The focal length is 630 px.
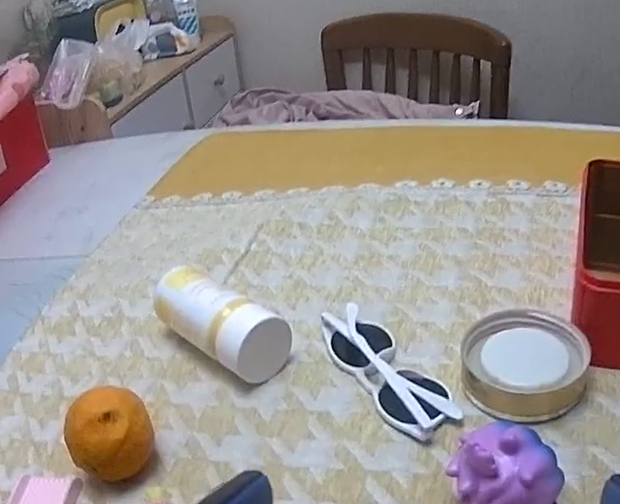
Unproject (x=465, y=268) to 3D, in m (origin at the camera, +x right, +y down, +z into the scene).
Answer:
(0.120, 0.012, 0.475)

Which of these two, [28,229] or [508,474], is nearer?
[508,474]

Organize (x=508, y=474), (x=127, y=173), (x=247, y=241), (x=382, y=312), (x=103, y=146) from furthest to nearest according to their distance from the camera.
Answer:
(x=103, y=146) > (x=127, y=173) > (x=247, y=241) > (x=382, y=312) > (x=508, y=474)

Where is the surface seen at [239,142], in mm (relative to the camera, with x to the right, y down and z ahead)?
(-90, -136, 777)

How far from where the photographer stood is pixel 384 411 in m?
0.354

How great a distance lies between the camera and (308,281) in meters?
0.492

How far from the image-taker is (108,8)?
3.767 feet

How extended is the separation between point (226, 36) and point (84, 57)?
1.764 ft

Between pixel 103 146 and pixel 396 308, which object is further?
pixel 103 146

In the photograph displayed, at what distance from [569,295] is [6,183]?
0.719 metres

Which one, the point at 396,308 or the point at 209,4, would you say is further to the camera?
the point at 209,4

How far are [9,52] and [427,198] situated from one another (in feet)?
2.883

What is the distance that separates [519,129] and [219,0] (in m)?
0.954

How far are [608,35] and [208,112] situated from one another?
88.4cm

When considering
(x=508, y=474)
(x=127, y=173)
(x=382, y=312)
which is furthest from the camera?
(x=127, y=173)

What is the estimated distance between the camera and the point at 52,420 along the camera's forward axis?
399 millimetres

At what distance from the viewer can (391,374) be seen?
352 millimetres

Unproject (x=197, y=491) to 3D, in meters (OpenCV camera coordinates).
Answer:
(-0.067, 0.130, 0.331)

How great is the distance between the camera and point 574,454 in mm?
305

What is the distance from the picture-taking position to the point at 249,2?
1391 mm

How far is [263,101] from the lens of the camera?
1.276 metres

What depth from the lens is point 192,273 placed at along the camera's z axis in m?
0.441

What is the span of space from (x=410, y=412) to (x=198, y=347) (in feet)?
0.509
